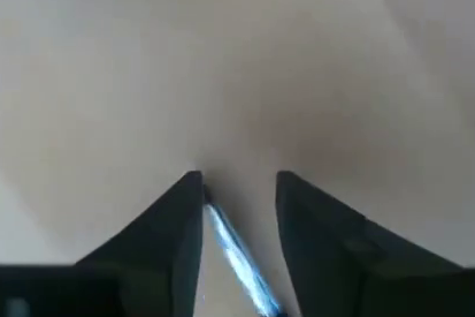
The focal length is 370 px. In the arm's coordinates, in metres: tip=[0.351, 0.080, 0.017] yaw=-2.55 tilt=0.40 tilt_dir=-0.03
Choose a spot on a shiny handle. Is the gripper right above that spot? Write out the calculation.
Shiny handle: at (238, 261)
Going straight down, the gripper lands at: (252, 186)
Error right in the image ≈ -0.004 m
Error up in the image ≈ -0.027 m
Image right, in the arm's axes = (cos(yaw), sin(yaw)) = (cos(-2.55), sin(-2.55)) = (-0.830, -0.558)
Image up, in the arm's axes = (-sin(yaw), cos(yaw)) = (0.558, -0.830)
Move = error right · image right + error up · image up = -0.004 · (-0.830, -0.558) + (-0.027) · (0.558, -0.830) = (-0.012, 0.025) m
New position = tip + move = (0.351, 0.080) + (-0.012, 0.025) = (0.339, 0.105) m
Length of the move = √((-0.012)² + 0.025²) = 0.028 m
Lined up (within 0.02 m)? 0.028 ≥ 0.02, so no
